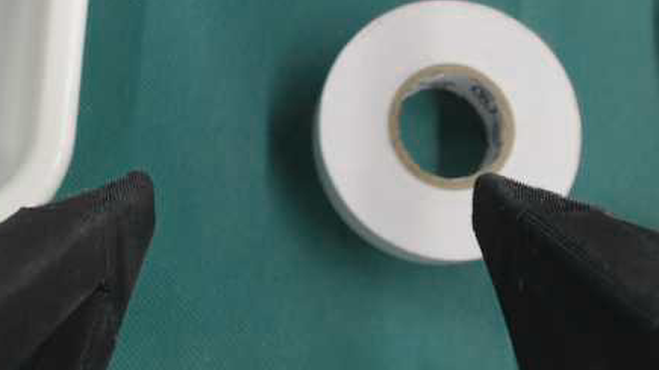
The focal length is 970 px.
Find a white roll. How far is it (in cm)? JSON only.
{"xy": [465, 49], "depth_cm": 27.7}
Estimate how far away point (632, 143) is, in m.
0.296
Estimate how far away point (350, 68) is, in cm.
27.2
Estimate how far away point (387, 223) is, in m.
0.266
